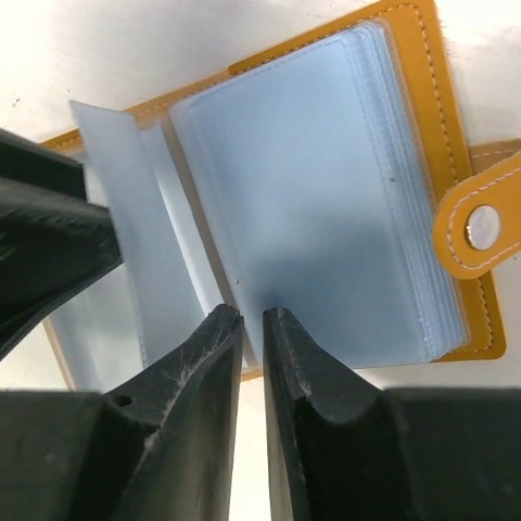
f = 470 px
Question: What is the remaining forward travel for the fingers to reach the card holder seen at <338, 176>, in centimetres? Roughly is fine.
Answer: Roughly 2 cm.

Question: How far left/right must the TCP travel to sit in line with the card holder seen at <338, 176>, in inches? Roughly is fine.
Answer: 1 in right to line up with the card holder seen at <338, 176>.

